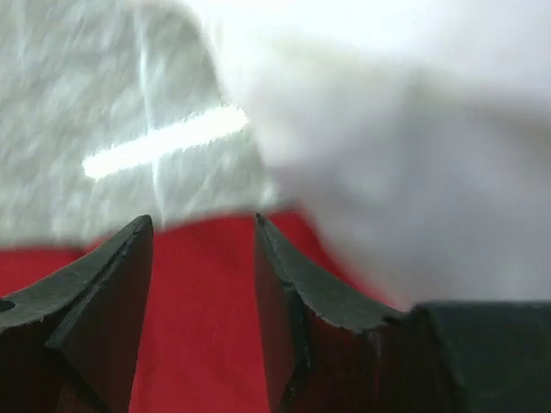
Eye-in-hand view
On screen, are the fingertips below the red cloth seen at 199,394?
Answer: no
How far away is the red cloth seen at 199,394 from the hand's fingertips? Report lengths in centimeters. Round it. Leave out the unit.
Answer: 16
